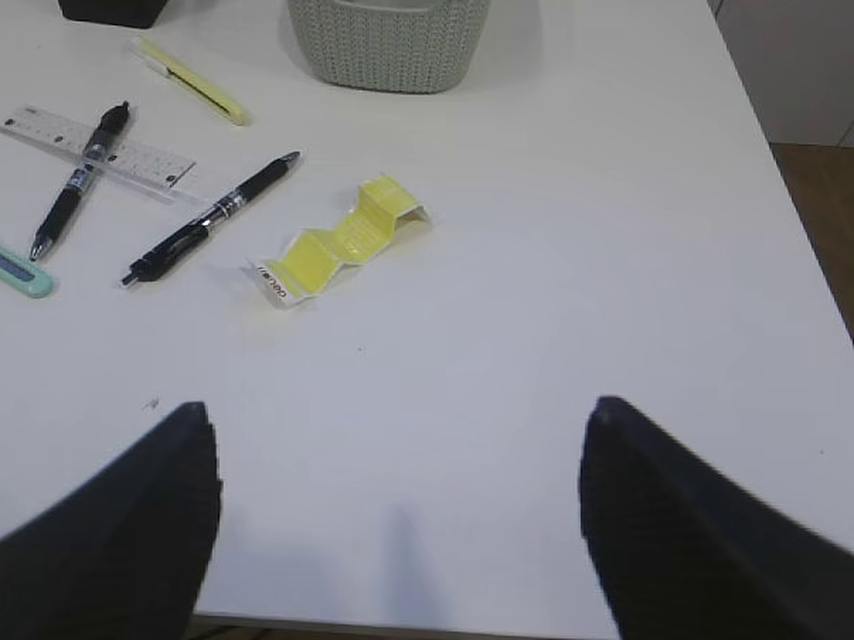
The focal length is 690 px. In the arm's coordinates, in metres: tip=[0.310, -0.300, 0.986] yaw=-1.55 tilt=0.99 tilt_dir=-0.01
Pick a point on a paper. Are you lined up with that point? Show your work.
Paper: at (313, 259)
Going straight down, the gripper lands at: (363, 601)
Gap right in the picture ~ -0.033 m
Gap up in the picture ~ 0.189 m
Picture right, in the arm's axes = (cos(yaw), sin(yaw)) = (cos(-1.55), sin(-1.55)) = (0.021, -1.000)
Picture up, in the arm's axes = (-sin(yaw), cos(yaw)) = (1.000, 0.021)
Move = gap right * picture right + gap up * picture up = -0.033 * (0.021, -1.000) + 0.189 * (1.000, 0.021) = (0.188, 0.037) m
Goal = tip + move = (0.310, -0.300) + (0.188, 0.037) = (0.498, -0.263) m
Length of the move = sqrt(0.188**2 + 0.037**2) = 0.192 m
Lined up (within 0.02 m)? 0.192 >= 0.02, so no
